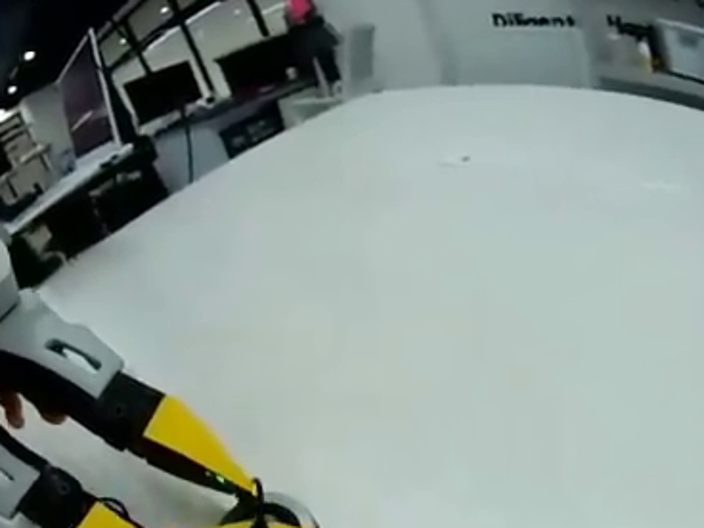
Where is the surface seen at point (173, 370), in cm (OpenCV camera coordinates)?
(-12.1, 7.2, 24.9)

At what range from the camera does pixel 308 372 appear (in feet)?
0.734

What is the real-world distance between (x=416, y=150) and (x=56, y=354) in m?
0.477

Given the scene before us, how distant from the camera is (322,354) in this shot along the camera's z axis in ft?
0.766

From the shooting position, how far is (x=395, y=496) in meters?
0.149

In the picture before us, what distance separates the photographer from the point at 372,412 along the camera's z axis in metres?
0.190

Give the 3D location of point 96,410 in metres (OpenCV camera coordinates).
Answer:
(-0.092, 0.052, 0.119)

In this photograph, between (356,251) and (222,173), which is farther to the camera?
(222,173)

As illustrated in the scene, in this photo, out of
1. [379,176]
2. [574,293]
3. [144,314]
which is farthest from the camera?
[379,176]

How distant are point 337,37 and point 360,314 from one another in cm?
213.7

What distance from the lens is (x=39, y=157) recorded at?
310.9 centimetres

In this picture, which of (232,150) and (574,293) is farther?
(232,150)

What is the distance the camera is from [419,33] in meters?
1.797

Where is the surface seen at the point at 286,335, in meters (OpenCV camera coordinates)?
(-0.042, 0.046, 0.255)

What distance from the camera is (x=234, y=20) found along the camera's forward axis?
293.5cm

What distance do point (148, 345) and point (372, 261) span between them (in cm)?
18.6

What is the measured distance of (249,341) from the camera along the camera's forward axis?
10.19 inches

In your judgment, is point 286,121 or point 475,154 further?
point 286,121

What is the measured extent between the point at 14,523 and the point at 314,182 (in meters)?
0.462

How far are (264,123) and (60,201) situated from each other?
163.9cm

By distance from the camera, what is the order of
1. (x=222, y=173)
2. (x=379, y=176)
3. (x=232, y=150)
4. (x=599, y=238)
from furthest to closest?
(x=232, y=150)
(x=222, y=173)
(x=379, y=176)
(x=599, y=238)

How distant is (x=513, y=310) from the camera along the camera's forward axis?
230 millimetres
